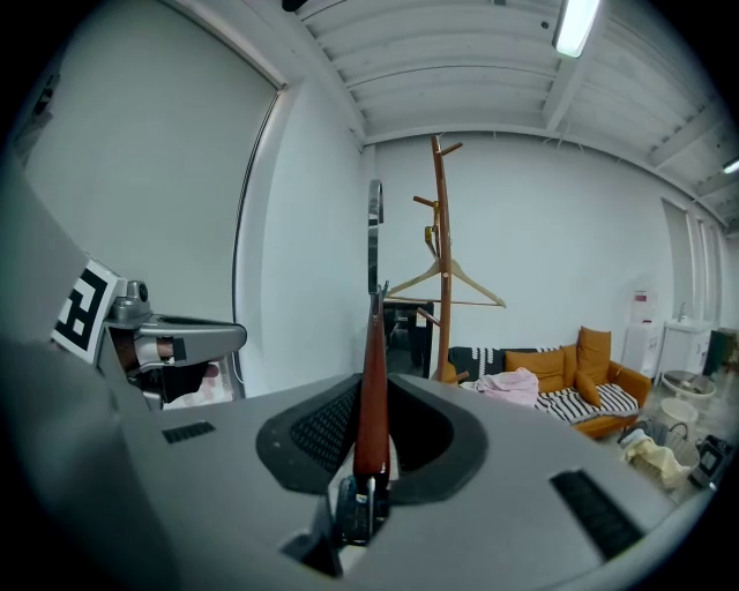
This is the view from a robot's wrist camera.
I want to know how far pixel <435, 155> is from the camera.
52.5cm
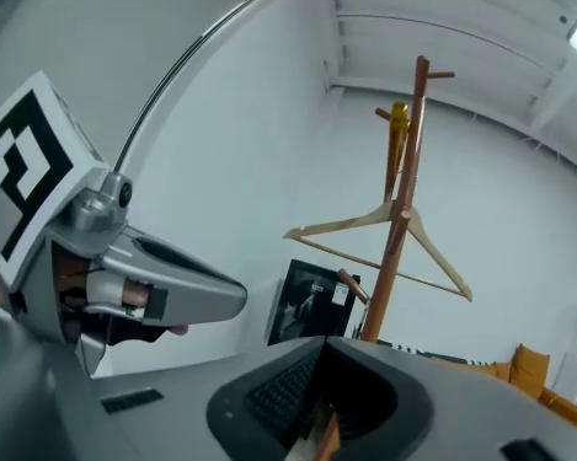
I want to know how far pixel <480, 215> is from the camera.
95.1cm
